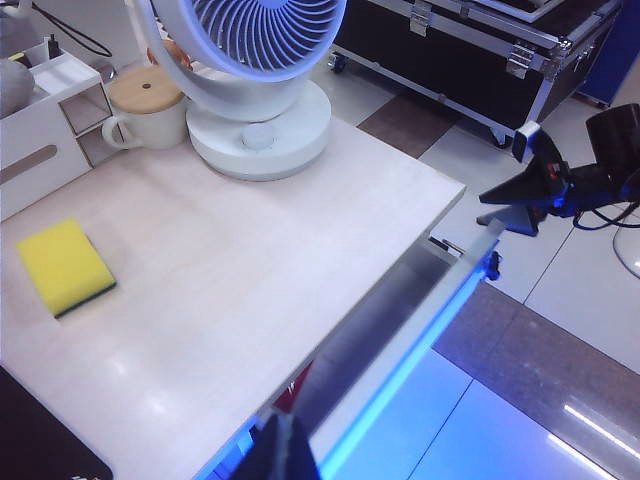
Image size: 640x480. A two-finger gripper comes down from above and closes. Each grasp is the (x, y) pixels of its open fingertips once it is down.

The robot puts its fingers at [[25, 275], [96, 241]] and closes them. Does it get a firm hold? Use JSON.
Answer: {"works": true}

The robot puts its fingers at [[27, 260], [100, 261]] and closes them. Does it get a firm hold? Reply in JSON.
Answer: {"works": false, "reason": "too_narrow"}

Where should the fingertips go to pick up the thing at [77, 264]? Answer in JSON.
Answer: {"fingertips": [[28, 290], [106, 250]]}

